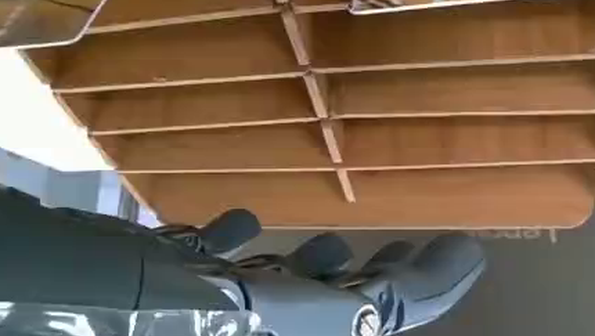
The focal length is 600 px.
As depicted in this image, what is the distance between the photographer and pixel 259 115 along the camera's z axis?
0.740 ft

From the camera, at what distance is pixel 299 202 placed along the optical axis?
10.43 inches

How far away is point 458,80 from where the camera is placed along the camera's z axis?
205mm

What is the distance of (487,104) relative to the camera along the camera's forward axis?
20.0cm

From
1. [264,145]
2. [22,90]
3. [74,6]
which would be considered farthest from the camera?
[22,90]

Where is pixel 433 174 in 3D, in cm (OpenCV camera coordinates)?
(5.7, 0.3, 24.9)

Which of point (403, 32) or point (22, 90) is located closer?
point (403, 32)

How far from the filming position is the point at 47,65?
0.737ft

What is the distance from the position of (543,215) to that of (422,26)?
9.6 centimetres

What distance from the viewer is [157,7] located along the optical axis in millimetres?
192

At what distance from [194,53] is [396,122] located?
0.267ft

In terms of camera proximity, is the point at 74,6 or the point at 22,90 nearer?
the point at 74,6

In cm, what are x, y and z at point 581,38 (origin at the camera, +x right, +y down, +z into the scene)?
(8.7, -4.0, 17.4)

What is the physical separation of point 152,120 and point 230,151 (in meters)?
0.03

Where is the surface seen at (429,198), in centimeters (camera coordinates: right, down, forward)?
(5.5, 1.2, 24.9)

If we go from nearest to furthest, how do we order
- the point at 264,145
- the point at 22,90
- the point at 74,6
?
the point at 74,6
the point at 264,145
the point at 22,90

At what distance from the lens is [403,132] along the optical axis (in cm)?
23.1

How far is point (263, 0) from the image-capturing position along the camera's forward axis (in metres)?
0.18

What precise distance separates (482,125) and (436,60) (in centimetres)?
4.9

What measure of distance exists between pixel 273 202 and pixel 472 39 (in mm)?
120

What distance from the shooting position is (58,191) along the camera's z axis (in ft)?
5.00

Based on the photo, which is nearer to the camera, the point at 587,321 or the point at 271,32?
the point at 271,32

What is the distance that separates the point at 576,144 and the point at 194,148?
15.1 centimetres
